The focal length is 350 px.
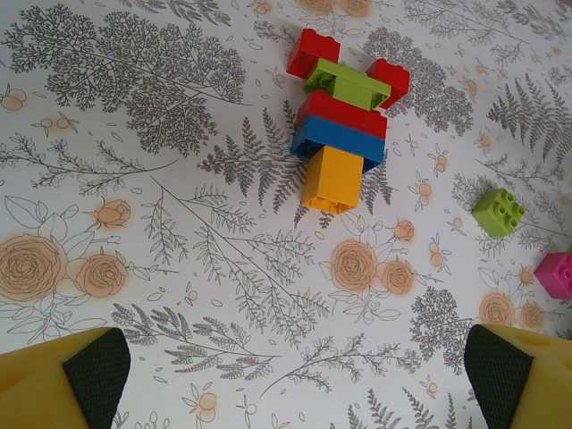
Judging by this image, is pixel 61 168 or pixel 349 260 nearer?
pixel 61 168

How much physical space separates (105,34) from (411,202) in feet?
0.881

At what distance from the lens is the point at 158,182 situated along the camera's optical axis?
237 millimetres

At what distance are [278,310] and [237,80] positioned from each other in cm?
17.6

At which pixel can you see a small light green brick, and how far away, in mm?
(500, 212), 301 mm

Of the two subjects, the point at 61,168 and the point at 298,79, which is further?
the point at 298,79

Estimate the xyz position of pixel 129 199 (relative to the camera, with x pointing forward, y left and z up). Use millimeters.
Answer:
(229, 105, 10)

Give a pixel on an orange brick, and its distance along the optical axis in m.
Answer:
(330, 179), 0.243 m

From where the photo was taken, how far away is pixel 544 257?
0.337m

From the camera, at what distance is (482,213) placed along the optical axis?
30.8 centimetres

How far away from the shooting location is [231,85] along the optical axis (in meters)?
0.266

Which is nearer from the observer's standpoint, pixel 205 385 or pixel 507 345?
pixel 507 345

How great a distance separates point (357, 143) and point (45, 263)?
217mm

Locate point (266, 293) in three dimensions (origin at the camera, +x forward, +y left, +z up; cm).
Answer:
(24.6, 1.6, -5.5)

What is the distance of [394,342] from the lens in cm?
27.0

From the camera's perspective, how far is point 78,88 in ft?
0.759

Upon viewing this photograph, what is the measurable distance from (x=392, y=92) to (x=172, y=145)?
0.584 ft

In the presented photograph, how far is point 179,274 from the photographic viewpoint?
230 mm

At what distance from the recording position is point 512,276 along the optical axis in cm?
32.0
